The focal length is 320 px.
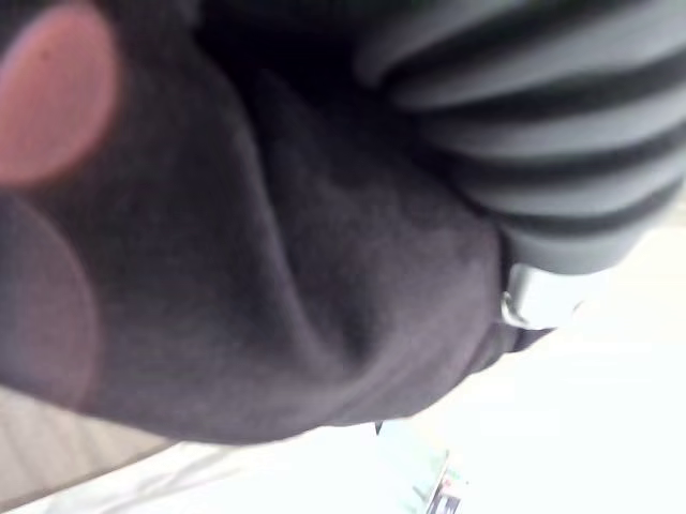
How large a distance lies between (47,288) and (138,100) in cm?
5.6

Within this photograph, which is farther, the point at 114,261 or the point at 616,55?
the point at 114,261

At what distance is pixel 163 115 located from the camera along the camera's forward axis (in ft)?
0.22

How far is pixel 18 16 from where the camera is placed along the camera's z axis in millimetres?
84

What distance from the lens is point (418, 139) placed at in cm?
7.0

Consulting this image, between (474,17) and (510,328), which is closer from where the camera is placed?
(474,17)

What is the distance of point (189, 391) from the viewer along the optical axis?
0.198 ft

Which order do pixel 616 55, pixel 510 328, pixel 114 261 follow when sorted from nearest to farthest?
pixel 616 55
pixel 114 261
pixel 510 328

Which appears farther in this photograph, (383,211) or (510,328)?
(510,328)

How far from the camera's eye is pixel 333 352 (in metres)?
0.07

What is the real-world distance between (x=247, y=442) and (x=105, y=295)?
0.04 metres

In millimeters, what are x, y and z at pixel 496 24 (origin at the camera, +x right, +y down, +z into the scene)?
(22, -37, 50)

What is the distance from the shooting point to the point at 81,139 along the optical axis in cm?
8.9

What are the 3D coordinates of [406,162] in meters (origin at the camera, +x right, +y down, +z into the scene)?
(0.012, -0.023, 0.072)

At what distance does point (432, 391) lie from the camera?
95 mm

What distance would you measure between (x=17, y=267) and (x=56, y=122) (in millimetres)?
40

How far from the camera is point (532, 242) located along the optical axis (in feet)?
0.25

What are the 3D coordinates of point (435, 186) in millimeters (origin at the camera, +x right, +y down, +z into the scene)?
(19, -18, 74)

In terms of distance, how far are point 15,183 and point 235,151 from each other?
0.08m

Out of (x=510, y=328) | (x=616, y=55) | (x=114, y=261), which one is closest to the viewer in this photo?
(x=616, y=55)

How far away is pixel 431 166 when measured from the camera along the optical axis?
0.240ft

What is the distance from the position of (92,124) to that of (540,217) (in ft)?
0.39

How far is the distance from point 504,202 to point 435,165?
0.66 inches
